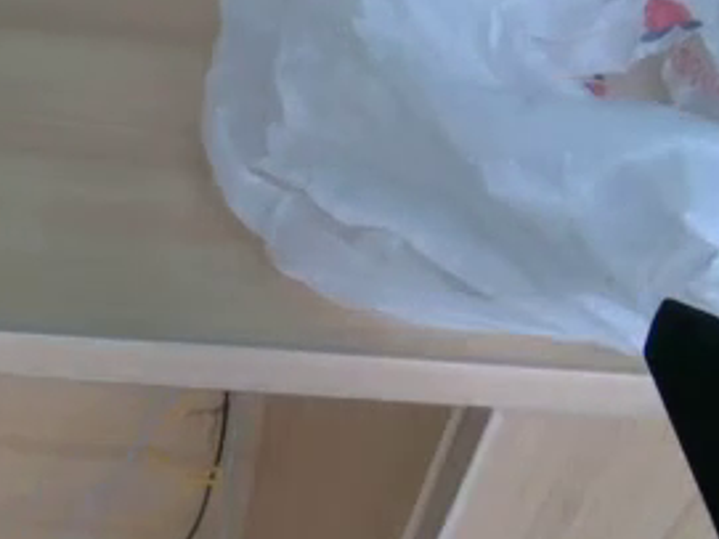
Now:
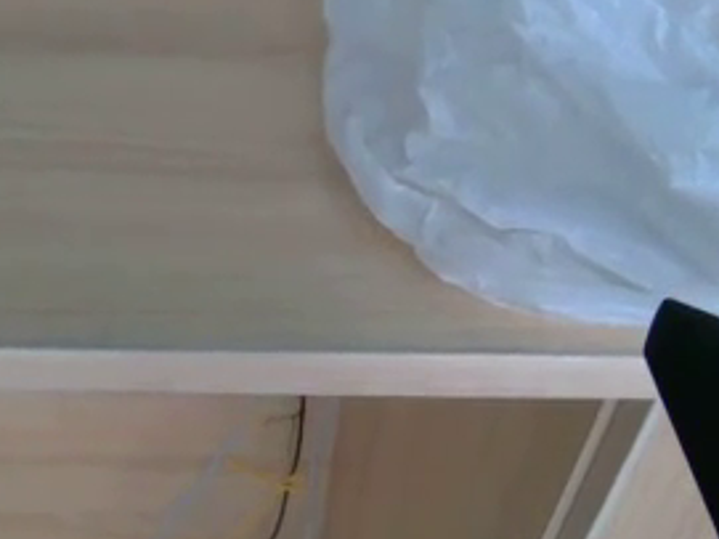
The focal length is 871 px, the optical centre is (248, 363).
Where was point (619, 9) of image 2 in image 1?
[452, 9]
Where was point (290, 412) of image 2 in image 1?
[212, 407]
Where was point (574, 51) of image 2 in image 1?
[408, 50]
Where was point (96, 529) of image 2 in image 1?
[15, 514]
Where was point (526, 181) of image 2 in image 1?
[365, 179]
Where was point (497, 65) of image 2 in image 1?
[342, 59]
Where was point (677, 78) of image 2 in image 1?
[500, 82]
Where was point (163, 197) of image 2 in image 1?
[19, 175]
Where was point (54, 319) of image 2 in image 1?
out of view
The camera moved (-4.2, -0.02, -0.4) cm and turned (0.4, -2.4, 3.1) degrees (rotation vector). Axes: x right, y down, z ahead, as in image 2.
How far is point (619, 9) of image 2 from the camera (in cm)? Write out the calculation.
Same point in image 1: (452, 9)
Lens distortion: small
Without the rotation = (452, 9) rotated by (-0.4, 2.4, -3.1) degrees = (471, 1)
Disparity in x = 471 - 619 = -148 px
Pixels from centre = 471 - 248 = 223 px
Depth = (focal length · move right - pixels from centre · move ahead) / disparity = (871 · (-4.2) - 223 · (-0.4)) / (-148) = (-3658.2 - (-89.2)) / (-148) = -3569 / (-148) = 24.1 cm
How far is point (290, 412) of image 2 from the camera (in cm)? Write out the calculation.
Same point in image 1: (212, 407)
Lens distortion: small
Without the rotation = (212, 407) rotated by (-0.4, 2.4, -3.1) degrees = (251, 414)
Disparity in x = 251 - 290 = -39 px
Pixels from centre = 251 - 248 = 3 px
Depth = (focal length · move right - pixels from centre · move ahead) / disparity = (871 · (-4.2) - 3 · (-0.4)) / (-39) = (-3658.2 - (-1.2)) / (-39) = -3657 / (-39) = 93.8 cm
